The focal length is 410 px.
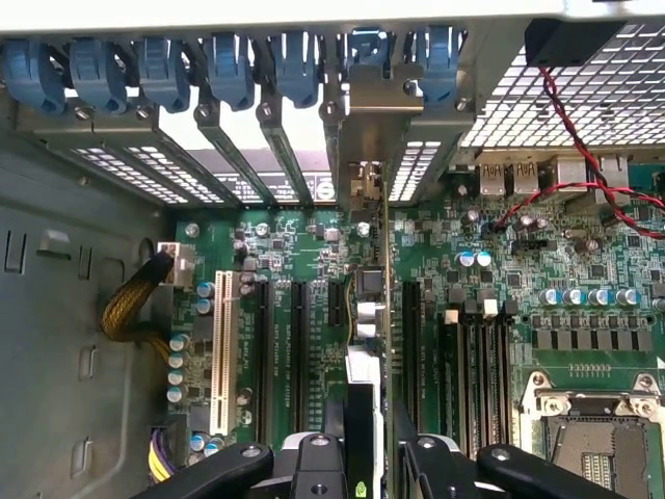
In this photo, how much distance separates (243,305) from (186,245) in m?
0.048

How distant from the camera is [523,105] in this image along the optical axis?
15.8cm

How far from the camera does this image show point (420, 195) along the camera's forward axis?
8.43 inches

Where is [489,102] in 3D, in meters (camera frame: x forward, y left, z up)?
(0.156, -0.061, 0.058)

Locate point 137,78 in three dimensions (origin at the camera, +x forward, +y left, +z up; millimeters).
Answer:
(130, 62, 56)

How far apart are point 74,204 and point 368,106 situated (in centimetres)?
12.7

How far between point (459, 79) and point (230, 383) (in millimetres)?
180

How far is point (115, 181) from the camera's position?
183 mm

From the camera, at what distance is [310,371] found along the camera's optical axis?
0.228 meters

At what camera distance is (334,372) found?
22.7 centimetres

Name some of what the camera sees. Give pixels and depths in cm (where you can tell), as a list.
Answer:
- motherboard (499, 270): 22.9 cm
- gpu (383, 313)

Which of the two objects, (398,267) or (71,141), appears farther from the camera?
(398,267)

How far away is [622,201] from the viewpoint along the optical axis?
200 mm

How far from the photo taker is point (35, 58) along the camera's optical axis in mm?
119

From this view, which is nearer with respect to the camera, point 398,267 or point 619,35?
point 619,35

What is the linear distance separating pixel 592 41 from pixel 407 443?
0.112m

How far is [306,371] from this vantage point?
22.6cm

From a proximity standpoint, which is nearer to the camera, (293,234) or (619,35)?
(619,35)
